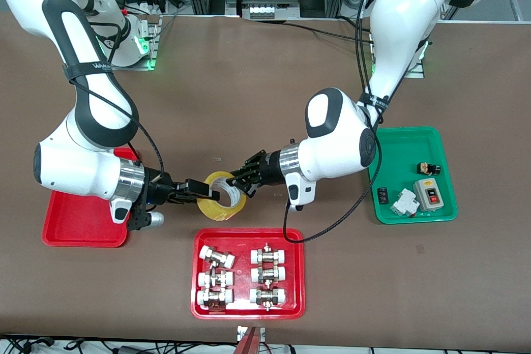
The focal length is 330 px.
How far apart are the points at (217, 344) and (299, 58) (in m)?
1.03
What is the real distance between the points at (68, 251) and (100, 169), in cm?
58.5
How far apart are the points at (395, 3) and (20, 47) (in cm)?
139.3
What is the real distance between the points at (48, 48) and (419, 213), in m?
1.49
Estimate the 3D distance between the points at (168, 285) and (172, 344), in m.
0.17
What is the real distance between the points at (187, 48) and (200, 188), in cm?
81.9
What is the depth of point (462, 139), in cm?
116.6
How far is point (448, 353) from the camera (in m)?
0.95
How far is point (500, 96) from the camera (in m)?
1.22
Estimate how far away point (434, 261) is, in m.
1.03
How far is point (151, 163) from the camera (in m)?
1.14
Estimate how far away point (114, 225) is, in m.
1.07
